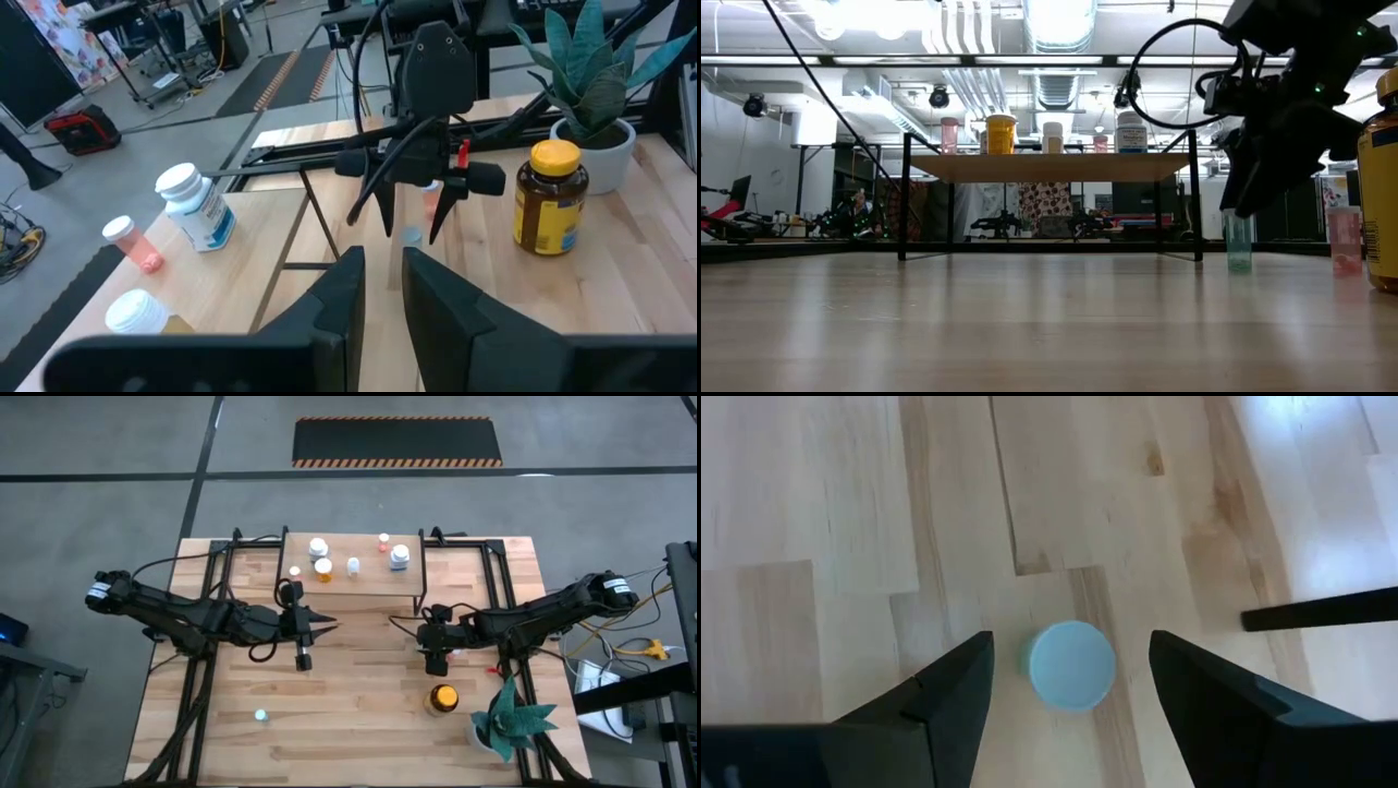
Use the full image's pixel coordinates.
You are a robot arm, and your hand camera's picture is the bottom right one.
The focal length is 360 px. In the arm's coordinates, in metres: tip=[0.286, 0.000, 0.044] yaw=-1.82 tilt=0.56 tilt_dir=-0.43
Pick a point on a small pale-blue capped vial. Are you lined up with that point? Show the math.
Small pale-blue capped vial: at (1071, 664)
Going straight down, the gripper lands at: (1081, 652)
Gap right in the image ≈ -0.003 m
Gap up in the image ≈ -0.004 m
Image right, in the arm's axes = (cos(yaw), sin(yaw)) = (cos(-1.82), sin(-1.82)) = (-0.247, -0.969)
Image up, in the arm's axes = (-sin(yaw), cos(yaw)) = (0.969, -0.247)
Move = gap right × image right + gap up × image up = -0.003 × (-0.247, -0.969) + (-0.004) × (0.969, -0.247) = (-0.003, 0.004) m
Target = tip + move = (0.286, 0.000) + (-0.003, 0.004) = (0.283, 0.004) m
Length of the move = √((-0.003)² + 0.004²) = 0.005 m
Lined up (within 0.02 m)? 0.005 < 0.02, so yes
